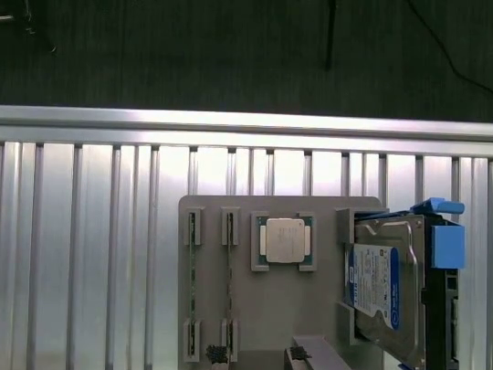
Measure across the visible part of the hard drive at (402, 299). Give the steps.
Physical span ≈ 10.1 cm
Edge pixels: (400, 361), (406, 215)
Span in the image = √((406 - 400)² + (361 - 215)²) = 146 px
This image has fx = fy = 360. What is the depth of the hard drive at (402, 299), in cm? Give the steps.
Distance = focal length × physical span / span in the image = 360 × 10.1 / 146 = 24.9 cm
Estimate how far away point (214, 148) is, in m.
0.38
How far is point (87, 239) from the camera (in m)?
0.37
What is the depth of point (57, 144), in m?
0.37
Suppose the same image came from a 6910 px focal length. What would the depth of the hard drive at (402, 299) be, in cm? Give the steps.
Distance = focal length × physical span / span in the image = 6910 × 10.1 / 146 = 478.0 cm
